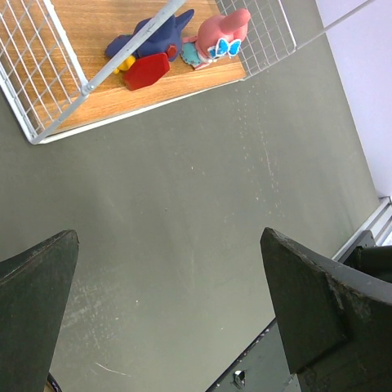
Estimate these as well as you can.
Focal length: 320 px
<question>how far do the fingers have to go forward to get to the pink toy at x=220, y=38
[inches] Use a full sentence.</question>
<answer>The forward distance from the fingertips along the approach axis to the pink toy at x=220, y=38 is 8.5 in.</answer>
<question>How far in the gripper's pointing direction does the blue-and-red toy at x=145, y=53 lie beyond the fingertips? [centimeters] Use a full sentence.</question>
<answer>For the fingertips to be even with the blue-and-red toy at x=145, y=53, the arm must advance 15.2 cm.</answer>
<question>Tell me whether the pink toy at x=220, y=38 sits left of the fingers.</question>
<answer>No</answer>
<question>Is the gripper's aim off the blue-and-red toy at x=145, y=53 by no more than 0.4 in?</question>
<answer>No</answer>
